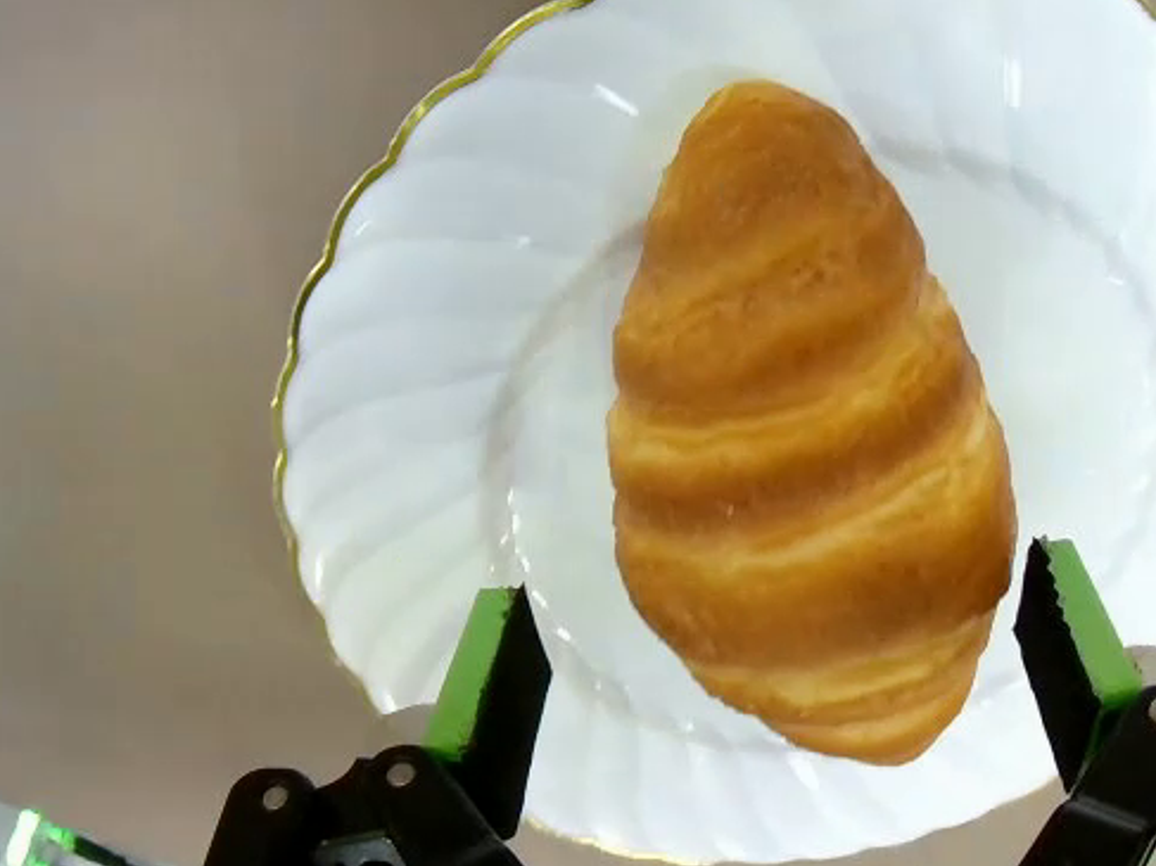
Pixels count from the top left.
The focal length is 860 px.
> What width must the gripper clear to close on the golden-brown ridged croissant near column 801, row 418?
It's about 6.2 cm across.
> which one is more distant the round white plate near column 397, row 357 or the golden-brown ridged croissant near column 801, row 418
The round white plate is the more distant one.
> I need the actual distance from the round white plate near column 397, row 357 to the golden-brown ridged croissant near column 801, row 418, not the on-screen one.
Around 7.0 cm, point to point.
